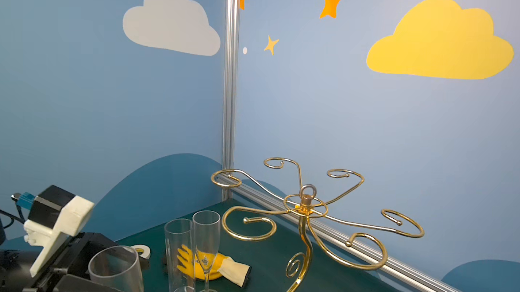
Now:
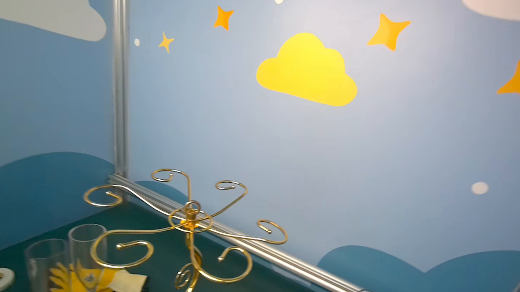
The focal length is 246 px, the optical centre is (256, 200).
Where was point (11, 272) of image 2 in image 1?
[148, 249]
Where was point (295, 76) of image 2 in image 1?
[419, 51]
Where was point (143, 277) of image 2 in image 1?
[247, 267]
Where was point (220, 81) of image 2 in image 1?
[326, 73]
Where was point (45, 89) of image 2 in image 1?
[174, 101]
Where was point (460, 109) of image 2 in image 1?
out of view
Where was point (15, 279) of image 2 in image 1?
[151, 254]
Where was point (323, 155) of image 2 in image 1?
[456, 143]
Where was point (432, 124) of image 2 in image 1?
out of view
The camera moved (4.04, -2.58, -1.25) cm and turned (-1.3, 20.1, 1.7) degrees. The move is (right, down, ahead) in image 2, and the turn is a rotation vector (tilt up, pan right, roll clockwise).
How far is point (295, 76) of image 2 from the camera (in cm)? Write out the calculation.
Match in image 1: (419, 51)
Lens distortion: small, but non-square pixels can throw off triangulation
Depth by eye ≈ 60.2 cm
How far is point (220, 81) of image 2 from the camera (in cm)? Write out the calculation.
Match in image 1: (326, 73)
Lens distortion: small, but non-square pixels can throw off triangulation
Depth by eye ≈ 69.1 cm
